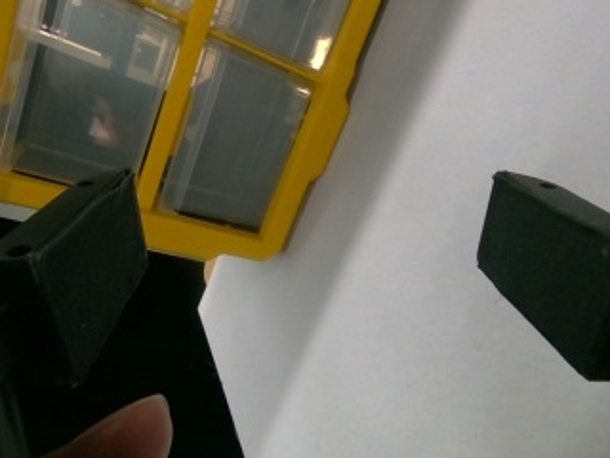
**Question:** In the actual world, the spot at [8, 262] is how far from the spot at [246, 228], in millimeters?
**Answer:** around 249 millimeters

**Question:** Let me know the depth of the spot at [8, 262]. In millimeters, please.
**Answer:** around 62 millimeters

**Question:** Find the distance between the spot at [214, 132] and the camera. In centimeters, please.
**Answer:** around 27.1 centimeters

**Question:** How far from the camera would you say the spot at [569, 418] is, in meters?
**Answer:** around 0.135 meters

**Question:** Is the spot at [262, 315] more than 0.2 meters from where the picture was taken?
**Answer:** yep

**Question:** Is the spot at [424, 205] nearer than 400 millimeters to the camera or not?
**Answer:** yep

